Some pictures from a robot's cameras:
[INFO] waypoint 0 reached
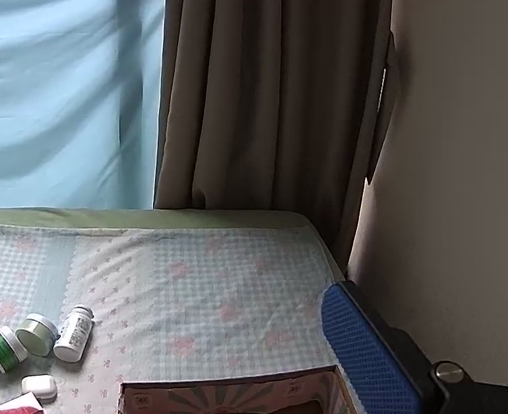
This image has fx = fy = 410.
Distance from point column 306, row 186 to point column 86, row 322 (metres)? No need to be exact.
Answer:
Somewhere around 0.71 m.
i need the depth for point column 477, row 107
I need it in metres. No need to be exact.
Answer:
Looks like 0.67 m.
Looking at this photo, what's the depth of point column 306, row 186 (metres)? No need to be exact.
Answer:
Point column 306, row 186 sits about 1.14 m away.
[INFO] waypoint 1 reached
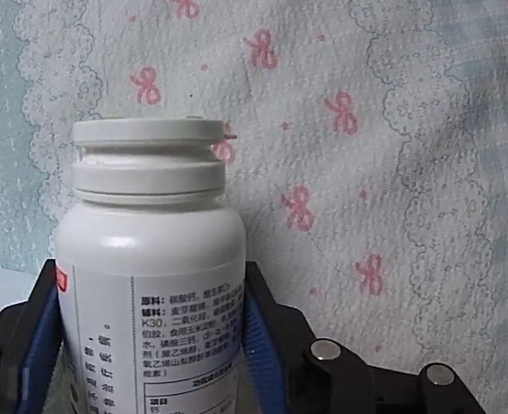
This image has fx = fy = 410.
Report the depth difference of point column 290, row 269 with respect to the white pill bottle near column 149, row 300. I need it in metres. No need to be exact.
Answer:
0.07 m behind.
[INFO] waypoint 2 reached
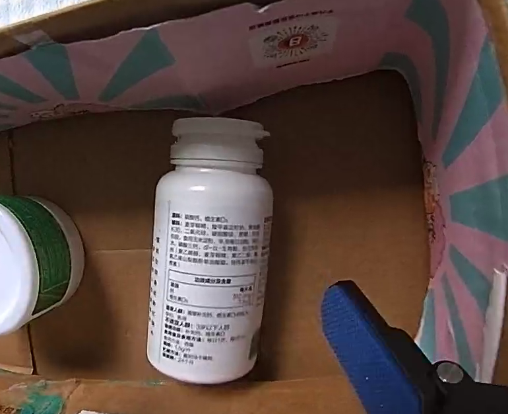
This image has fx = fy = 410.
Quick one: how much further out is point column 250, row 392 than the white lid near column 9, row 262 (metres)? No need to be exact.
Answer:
About 0.02 m further away.
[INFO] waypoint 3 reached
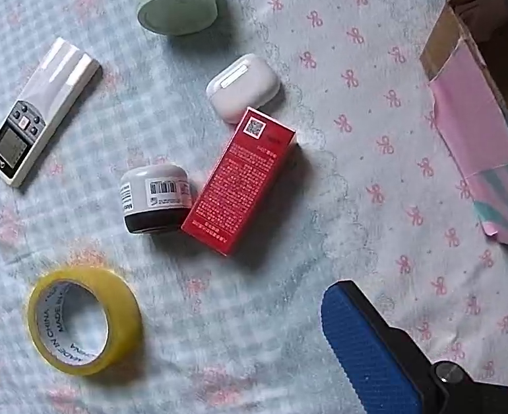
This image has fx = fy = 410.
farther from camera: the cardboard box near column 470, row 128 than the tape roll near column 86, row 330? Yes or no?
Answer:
no
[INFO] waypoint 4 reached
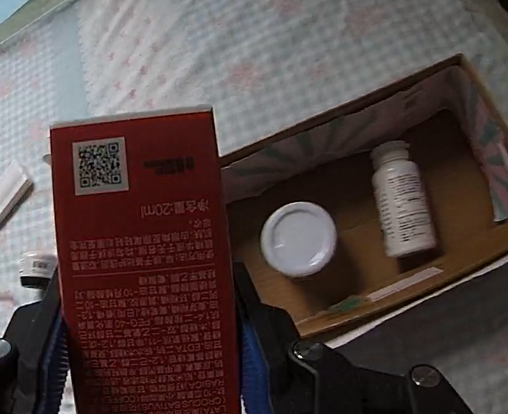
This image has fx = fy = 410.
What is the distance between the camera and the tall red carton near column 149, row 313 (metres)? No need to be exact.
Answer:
0.09 m or so.
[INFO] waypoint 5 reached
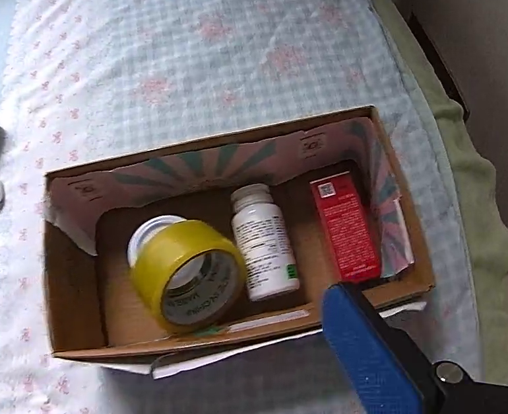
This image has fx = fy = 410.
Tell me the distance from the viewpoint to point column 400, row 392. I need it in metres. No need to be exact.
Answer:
Estimated at 0.08 m.
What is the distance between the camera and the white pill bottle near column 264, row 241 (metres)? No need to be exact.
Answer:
About 0.37 m from the camera.
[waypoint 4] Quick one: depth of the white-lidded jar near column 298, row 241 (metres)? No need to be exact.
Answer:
Around 0.38 m.
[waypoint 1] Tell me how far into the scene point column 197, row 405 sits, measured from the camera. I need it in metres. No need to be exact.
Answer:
That's 0.09 m.
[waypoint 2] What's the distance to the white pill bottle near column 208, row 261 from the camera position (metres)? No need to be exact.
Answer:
Roughly 0.15 m.
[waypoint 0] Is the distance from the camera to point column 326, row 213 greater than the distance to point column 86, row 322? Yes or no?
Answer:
yes
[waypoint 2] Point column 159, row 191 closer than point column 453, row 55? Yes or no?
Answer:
no
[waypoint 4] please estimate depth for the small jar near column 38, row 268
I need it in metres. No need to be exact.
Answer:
Estimated at 0.47 m.
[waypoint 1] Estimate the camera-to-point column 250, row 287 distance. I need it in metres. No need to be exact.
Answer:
Estimated at 0.11 m.
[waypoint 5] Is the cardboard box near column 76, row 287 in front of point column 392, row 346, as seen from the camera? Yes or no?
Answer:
no
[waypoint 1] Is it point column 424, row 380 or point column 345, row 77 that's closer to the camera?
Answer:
Pretty sure it's point column 424, row 380.
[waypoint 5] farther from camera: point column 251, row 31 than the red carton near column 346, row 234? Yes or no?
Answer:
yes
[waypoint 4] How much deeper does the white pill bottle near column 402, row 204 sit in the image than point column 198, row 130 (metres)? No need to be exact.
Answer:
About 0.26 m further away.
